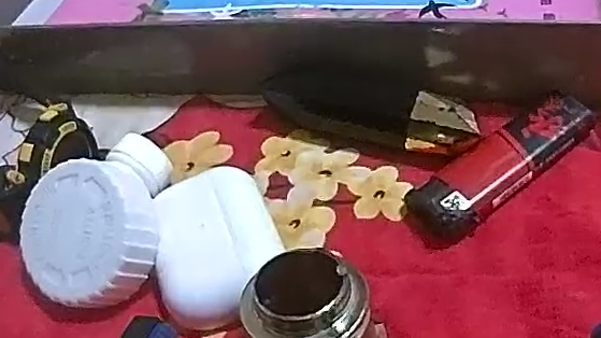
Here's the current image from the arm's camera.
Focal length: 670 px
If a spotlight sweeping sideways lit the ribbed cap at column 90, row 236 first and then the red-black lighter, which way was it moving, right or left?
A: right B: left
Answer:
A
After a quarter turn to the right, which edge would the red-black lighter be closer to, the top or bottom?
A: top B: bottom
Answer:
B
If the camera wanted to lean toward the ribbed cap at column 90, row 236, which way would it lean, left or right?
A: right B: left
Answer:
B
